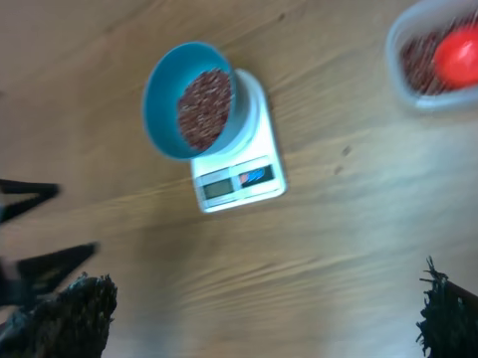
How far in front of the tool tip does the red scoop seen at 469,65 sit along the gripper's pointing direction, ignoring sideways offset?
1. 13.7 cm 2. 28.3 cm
2.
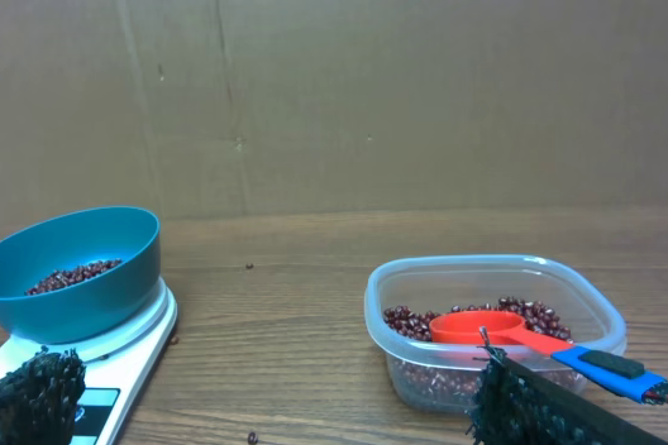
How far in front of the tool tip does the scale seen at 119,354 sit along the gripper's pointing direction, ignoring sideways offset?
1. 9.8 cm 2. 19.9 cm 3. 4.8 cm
2.
